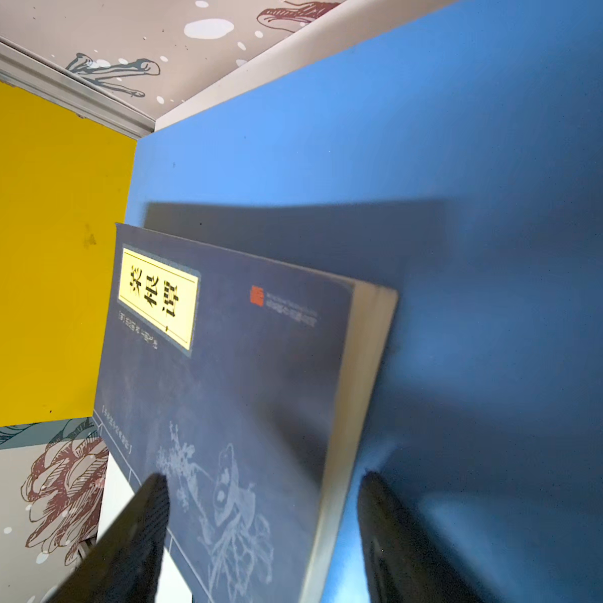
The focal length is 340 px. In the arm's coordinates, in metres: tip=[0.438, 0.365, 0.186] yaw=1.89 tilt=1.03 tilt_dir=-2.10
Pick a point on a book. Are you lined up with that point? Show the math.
Book: pixel (244, 342)
Going straight down, the gripper lands at: (278, 485)
Error right in the picture ~ -0.011 m
Error up in the picture ~ 0.040 m
Picture right, in the arm's axes = (cos(yaw), sin(yaw)) = (cos(1.89), sin(1.89)) = (-0.314, 0.949)
Picture up, in the arm's axes = (-sin(yaw), cos(yaw)) = (-0.949, -0.314)
Move = error right * picture right + error up * picture up = -0.011 * (-0.314, 0.949) + 0.040 * (-0.949, -0.314) = (-0.035, -0.023) m
Target = tip + move = (0.438, 0.365) + (-0.035, -0.023) = (0.403, 0.342) m
Distance to move = sqrt((-0.035)**2 + (-0.023)**2) = 0.042 m
Lined up (within 0.02 m)? 0.042 >= 0.02, so no
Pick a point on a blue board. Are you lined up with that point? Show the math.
Blue board: pixel (505, 162)
Going straight down, the gripper lands at: (278, 485)
Error right in the picture ~ 0.064 m
Error up in the picture ~ 0.076 m
Picture right, in the arm's axes = (cos(yaw), sin(yaw)) = (cos(1.89), sin(1.89)) = (-0.314, 0.949)
Picture up, in the arm's axes = (-sin(yaw), cos(yaw)) = (-0.949, -0.314)
Move = error right * picture right + error up * picture up = 0.064 * (-0.314, 0.949) + 0.076 * (-0.949, -0.314) = (-0.092, 0.037) m
Target = tip + move = (0.438, 0.365) + (-0.092, 0.037) = (0.346, 0.402) m
Distance to move = sqrt((-0.092)**2 + 0.037**2) = 0.099 m
Lined up (within 0.02 m)? 0.099 >= 0.02, so no
